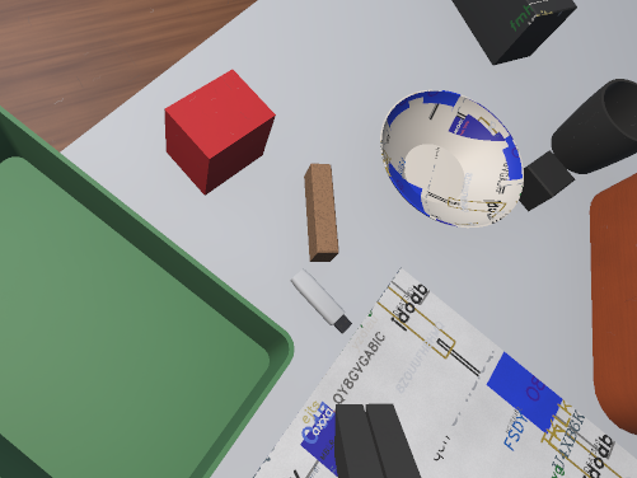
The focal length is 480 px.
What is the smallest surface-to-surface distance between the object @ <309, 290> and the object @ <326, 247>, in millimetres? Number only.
7

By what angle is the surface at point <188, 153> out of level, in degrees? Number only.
90

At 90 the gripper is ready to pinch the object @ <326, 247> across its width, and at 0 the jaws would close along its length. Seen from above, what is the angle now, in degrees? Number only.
88

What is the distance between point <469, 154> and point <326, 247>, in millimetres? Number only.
127

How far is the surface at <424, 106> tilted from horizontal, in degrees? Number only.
46

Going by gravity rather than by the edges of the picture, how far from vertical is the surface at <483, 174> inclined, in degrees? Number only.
52

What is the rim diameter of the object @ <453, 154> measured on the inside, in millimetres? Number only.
90

